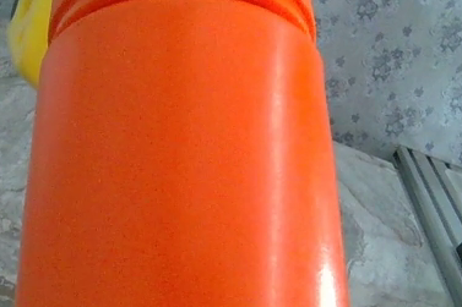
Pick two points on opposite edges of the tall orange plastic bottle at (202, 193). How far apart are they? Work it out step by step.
Physical span ~ 4.6 cm
Edge pixels: (27, 193), (336, 193)
Apparent span = 336 - 27 = 309 px
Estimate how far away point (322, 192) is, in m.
0.07
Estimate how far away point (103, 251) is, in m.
0.06
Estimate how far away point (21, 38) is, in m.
0.13
